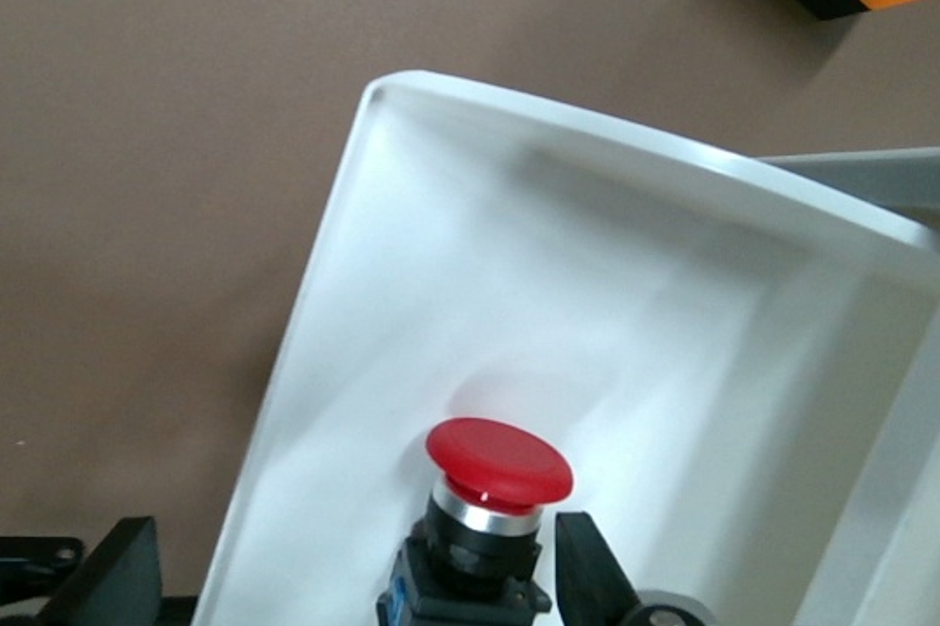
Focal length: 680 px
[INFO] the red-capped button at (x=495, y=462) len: 36 millimetres
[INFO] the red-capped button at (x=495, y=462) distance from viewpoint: 164 millimetres
